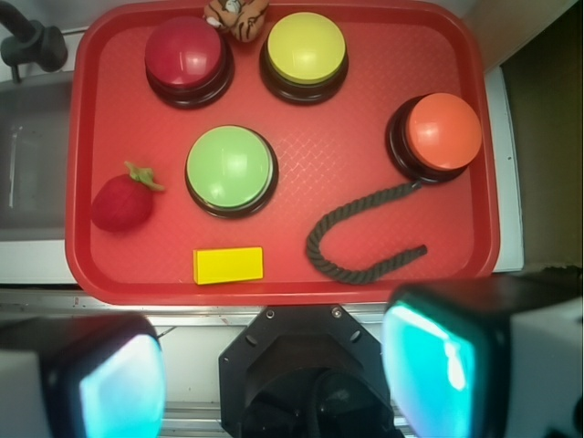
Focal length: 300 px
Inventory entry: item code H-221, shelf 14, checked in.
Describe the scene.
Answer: A red tray holds several round colored buttons with dark bases, a red strawberry-like toy, a yellow block and a piece of dark rope. Part of an orange-brown toy with dark stripes shows at the top edge. Dark gripper parts with glowing bluish-green surfaces are at the bottom, and a gray sink with a faucet is on the left.
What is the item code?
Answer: The item code is H-221.
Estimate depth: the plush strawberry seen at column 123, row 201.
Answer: 24.9 cm.
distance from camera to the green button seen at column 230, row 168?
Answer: 25.5 cm.
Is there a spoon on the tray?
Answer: No, there is no spoon on the tray.
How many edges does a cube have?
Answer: Twelve edges
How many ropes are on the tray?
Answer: There is one rope on the tray.
